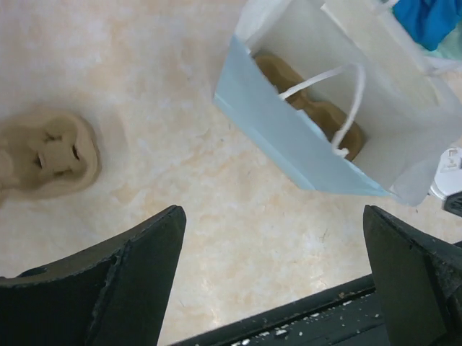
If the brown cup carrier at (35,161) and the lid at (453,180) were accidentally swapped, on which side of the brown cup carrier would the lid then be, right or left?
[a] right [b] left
b
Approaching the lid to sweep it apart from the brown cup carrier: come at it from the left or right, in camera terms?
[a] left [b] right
a
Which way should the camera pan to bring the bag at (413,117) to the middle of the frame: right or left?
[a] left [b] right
b
